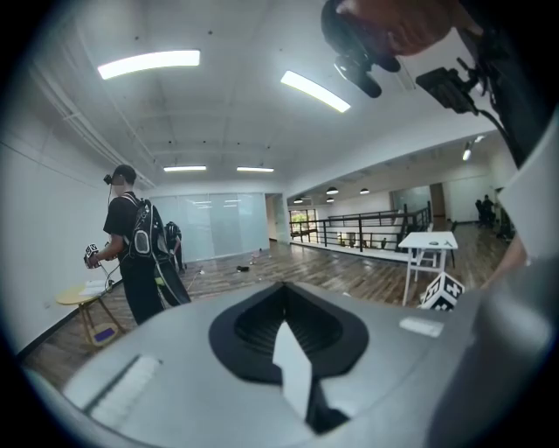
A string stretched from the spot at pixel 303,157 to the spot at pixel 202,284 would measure 462 centimetres.
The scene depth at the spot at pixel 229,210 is 442 centimetres.
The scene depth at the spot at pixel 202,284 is 214 centimetres.
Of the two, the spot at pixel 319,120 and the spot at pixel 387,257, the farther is the spot at pixel 319,120.
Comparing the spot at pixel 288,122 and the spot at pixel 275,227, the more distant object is the spot at pixel 275,227.
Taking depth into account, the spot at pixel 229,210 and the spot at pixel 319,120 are 390 centimetres apart.
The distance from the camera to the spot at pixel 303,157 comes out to 429 centimetres.
